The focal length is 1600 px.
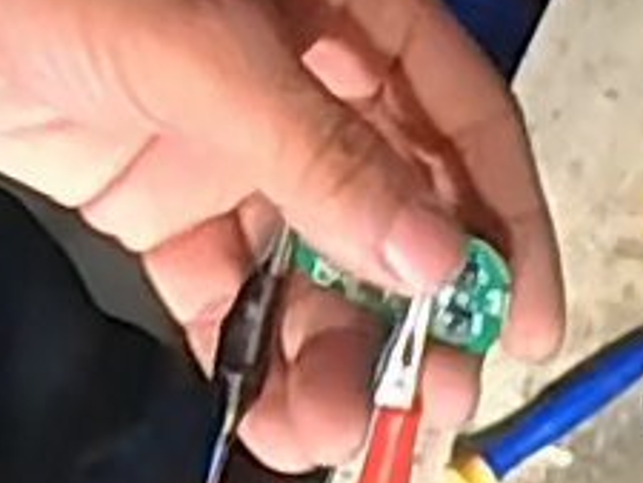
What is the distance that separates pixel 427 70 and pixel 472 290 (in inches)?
1.63

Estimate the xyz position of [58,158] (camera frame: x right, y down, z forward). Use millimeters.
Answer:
(-49, -16, 304)

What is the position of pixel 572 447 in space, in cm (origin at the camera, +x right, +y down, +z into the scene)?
(8.4, 6.9, 53.6)

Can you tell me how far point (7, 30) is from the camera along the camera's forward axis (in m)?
0.265

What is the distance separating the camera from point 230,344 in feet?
0.972

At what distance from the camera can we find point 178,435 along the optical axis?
111.0 cm

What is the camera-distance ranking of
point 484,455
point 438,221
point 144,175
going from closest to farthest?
point 438,221
point 144,175
point 484,455

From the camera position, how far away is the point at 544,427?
530 millimetres

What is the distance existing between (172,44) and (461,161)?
0.062 metres

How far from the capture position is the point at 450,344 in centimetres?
28.8

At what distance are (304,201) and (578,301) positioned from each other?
305mm

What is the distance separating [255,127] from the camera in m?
0.259

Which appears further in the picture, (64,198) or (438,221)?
(64,198)

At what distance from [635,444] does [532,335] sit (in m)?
0.265

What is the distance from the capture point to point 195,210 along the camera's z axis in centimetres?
31.1

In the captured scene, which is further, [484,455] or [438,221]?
[484,455]

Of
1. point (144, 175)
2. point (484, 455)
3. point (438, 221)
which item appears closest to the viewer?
point (438, 221)

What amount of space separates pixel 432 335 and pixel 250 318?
3.4cm

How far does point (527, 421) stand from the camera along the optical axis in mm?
532

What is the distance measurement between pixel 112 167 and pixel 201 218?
2.0cm

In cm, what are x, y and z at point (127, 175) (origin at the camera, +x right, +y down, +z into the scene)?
(-3.7, -1.3, 30.9)

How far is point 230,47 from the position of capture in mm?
256
